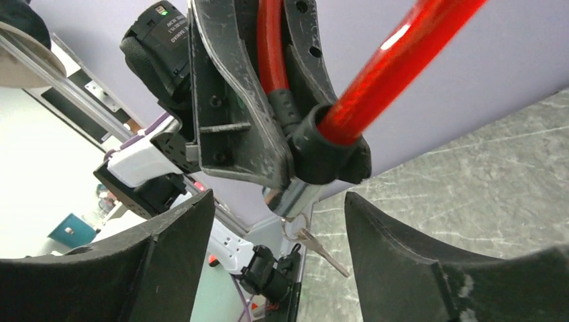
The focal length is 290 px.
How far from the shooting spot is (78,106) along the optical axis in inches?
31.14

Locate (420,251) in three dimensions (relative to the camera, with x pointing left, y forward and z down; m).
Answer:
(-0.033, 0.072, 0.023)

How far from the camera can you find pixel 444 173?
608 millimetres

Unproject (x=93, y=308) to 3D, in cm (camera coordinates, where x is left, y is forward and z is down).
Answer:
(4.1, 6.0, 3.1)

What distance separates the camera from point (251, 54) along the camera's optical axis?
0.500ft

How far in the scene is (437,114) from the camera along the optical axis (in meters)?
0.654

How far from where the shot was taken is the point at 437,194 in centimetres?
58.3

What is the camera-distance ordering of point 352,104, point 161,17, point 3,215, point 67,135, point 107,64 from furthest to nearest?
point 67,135 > point 3,215 > point 107,64 > point 161,17 > point 352,104

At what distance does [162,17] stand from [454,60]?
56.8cm

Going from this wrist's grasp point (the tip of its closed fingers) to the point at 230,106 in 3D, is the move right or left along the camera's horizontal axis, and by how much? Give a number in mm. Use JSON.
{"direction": "left", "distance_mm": 26}

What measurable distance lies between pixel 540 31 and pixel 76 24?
1026 mm

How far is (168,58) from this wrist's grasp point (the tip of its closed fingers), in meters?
0.155

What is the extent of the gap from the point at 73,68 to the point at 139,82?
20.6 cm

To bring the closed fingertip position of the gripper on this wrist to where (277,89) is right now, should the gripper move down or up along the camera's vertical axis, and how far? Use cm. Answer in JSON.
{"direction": "up", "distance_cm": 5.1}

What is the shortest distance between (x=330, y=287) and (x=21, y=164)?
120.66 inches

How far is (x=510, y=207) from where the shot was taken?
466mm

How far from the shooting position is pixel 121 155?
42.2 cm

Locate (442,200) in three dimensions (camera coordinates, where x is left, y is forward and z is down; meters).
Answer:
(-0.297, 0.563, 0.079)

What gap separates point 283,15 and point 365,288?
14.5 cm

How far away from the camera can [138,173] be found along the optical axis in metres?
0.428

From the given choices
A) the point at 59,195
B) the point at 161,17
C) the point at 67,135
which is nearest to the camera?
the point at 161,17

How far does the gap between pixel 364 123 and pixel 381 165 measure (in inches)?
27.55

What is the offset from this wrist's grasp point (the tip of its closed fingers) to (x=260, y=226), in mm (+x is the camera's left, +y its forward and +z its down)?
(94, 824, 204)

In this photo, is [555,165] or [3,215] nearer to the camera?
[555,165]

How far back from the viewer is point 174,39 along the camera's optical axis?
0.228m

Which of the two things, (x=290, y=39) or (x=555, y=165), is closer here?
(x=290, y=39)

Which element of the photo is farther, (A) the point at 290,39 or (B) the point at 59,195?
(B) the point at 59,195
